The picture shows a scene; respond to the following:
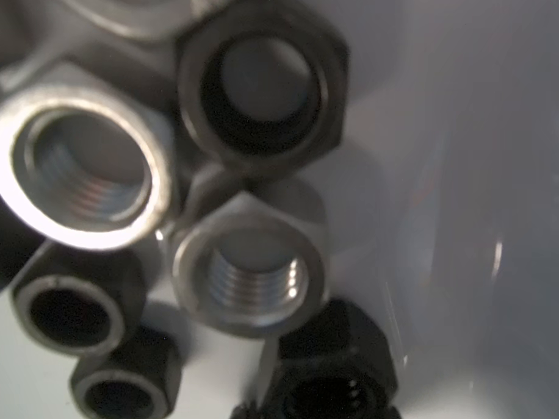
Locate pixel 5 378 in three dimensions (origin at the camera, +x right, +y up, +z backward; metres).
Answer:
(-0.058, -0.034, -0.089)

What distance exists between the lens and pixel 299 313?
6.9cm

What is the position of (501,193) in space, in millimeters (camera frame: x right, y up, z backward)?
(39, 3, -70)

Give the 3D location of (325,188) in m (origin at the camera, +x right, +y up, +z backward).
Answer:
(0.008, 0.003, -0.068)

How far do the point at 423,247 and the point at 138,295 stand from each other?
0.174 feet

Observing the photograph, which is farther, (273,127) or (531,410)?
(531,410)

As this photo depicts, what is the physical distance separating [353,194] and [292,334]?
26 millimetres

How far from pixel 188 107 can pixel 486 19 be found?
0.144 ft

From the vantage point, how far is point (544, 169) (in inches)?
2.56

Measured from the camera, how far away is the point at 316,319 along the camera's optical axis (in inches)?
2.98

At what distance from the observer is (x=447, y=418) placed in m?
0.101

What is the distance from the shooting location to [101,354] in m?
0.077

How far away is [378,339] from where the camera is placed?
79mm

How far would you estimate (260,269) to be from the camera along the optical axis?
7.5 cm

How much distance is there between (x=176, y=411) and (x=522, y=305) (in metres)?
0.078

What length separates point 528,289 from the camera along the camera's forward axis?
76 mm

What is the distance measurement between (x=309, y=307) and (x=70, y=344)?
4.1cm

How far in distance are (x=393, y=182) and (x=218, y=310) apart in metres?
0.036

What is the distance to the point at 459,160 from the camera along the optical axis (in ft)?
0.225

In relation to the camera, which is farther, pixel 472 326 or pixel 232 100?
pixel 472 326
